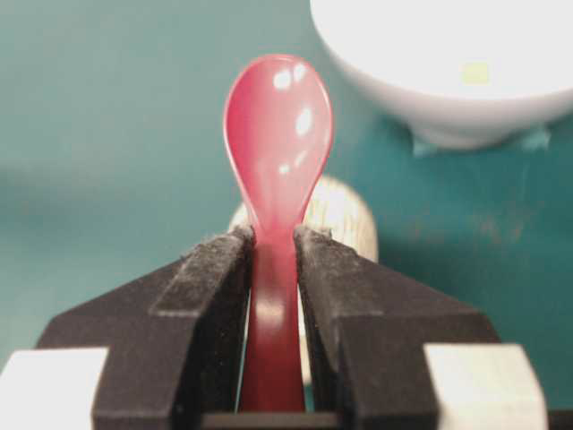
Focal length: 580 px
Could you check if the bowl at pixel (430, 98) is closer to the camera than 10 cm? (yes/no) no
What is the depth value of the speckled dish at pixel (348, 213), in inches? 9.6
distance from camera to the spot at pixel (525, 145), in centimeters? 28.9
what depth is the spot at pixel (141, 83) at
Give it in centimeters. 36.3
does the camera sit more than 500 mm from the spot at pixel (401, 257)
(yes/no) no
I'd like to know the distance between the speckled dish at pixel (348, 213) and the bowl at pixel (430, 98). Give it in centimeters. 5.6
